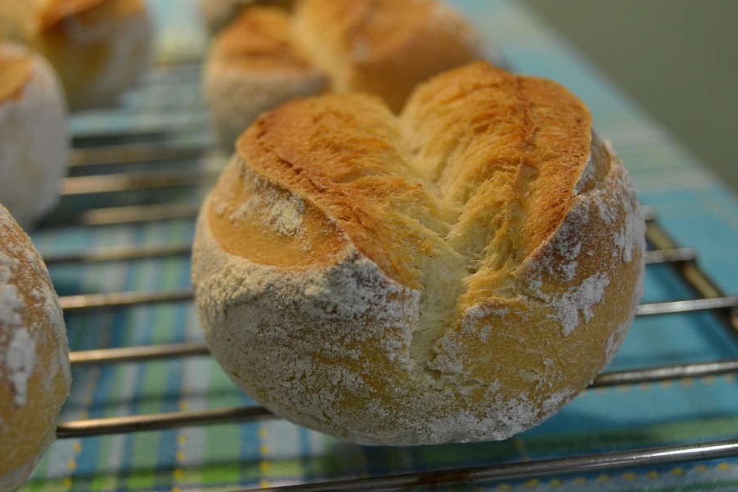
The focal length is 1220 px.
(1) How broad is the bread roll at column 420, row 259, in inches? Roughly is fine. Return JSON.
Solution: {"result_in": 4}
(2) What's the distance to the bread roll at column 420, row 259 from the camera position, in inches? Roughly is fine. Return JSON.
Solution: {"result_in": 10}
